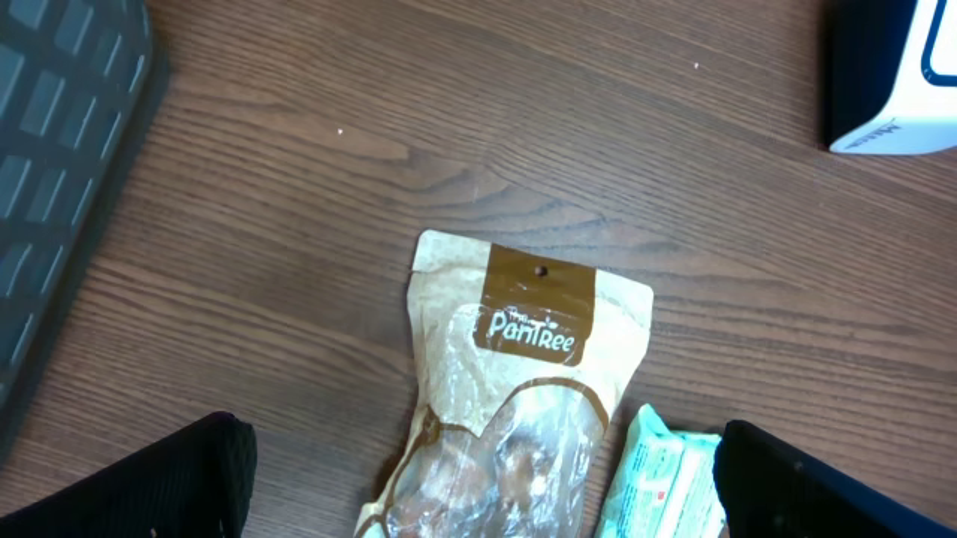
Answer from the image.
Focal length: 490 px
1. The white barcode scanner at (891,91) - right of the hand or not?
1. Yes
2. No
1
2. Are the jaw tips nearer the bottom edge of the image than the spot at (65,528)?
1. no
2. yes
1
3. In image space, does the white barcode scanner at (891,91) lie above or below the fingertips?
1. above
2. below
1
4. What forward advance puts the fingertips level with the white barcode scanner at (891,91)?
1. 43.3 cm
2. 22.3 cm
2
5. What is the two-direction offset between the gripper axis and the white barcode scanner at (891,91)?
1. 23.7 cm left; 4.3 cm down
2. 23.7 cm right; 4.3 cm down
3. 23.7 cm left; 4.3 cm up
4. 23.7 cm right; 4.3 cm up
4
